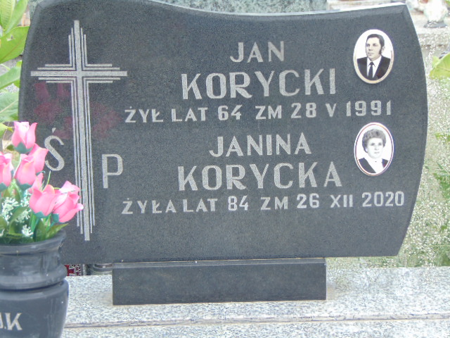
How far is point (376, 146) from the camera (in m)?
3.115
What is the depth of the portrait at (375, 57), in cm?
308.0
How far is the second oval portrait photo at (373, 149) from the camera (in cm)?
312.0
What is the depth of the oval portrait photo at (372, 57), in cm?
308.0
